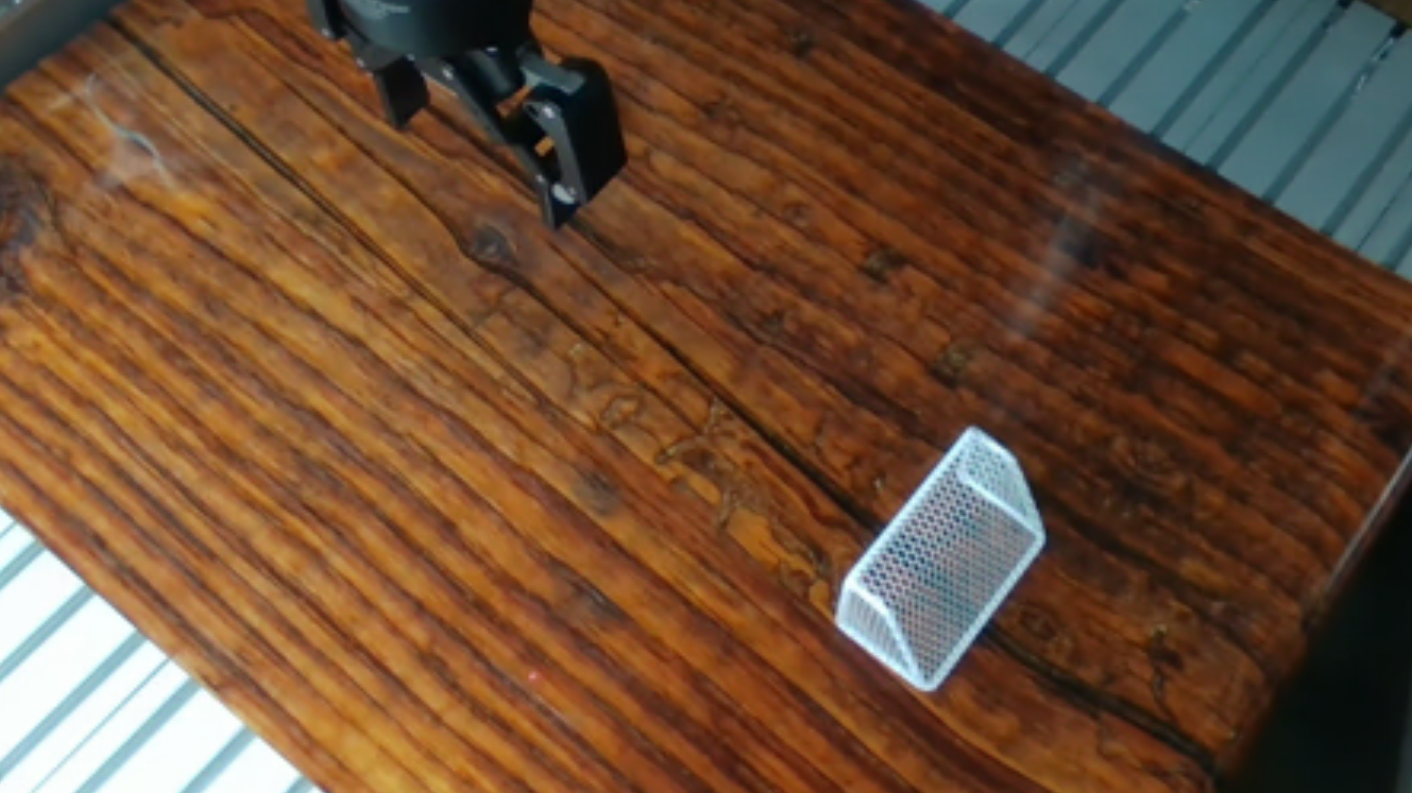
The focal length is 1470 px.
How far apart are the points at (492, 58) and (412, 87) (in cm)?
11.8
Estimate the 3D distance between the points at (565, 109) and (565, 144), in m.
0.019
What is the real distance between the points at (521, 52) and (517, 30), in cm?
1.3
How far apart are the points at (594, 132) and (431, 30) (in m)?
0.074
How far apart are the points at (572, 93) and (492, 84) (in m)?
0.039
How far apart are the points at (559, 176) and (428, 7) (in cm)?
10.1
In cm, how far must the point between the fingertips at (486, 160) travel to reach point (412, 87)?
4.6
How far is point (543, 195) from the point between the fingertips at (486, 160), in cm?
5.6
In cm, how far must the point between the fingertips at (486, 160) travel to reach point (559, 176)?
7.2
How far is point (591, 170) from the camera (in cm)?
57.9
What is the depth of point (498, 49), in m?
0.541
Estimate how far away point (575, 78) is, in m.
0.542
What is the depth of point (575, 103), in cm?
54.2
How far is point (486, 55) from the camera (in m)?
0.546
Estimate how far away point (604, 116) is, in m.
0.561
